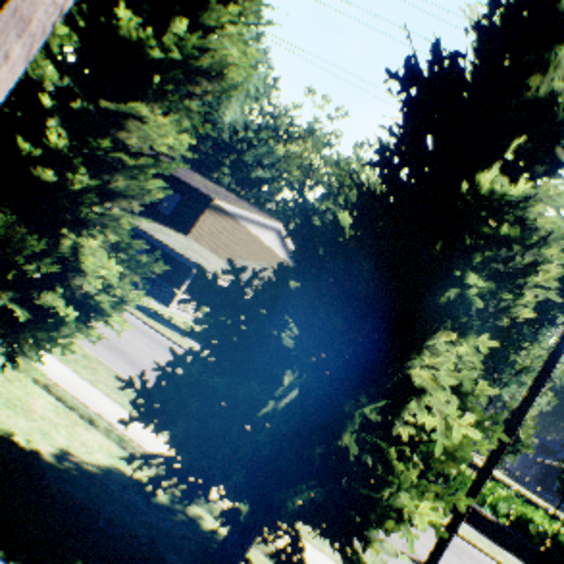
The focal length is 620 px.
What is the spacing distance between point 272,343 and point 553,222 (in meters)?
3.95

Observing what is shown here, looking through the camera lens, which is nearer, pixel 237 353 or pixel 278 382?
pixel 278 382

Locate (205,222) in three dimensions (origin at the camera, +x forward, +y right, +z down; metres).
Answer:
(42.80, -4.73, -3.81)

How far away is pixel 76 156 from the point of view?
34.0ft

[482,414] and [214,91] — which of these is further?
[214,91]

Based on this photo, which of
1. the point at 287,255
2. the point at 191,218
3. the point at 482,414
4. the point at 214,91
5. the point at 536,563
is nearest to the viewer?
the point at 536,563

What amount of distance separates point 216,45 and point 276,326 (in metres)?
4.84

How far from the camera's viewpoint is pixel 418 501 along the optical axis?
723cm

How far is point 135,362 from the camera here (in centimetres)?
1791

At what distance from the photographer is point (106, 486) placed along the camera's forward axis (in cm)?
903

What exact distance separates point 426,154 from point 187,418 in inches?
189

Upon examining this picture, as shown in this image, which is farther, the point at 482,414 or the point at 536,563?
the point at 482,414

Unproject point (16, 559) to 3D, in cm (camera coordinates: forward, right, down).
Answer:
(544, -212, 229)

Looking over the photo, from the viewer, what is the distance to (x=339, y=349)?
8184 millimetres

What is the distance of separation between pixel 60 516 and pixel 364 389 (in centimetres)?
358

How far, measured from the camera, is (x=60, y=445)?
9616 millimetres

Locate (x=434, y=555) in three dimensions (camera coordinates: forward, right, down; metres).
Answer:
(9.66, 2.50, 4.54)

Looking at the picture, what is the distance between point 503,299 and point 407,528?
300cm

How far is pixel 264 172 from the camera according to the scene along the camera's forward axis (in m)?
64.7

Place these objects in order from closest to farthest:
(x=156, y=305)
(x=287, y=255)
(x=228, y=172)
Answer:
(x=156, y=305) → (x=287, y=255) → (x=228, y=172)

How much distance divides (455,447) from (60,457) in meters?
5.52

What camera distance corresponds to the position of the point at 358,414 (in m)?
6.49

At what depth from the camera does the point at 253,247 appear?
1941 inches
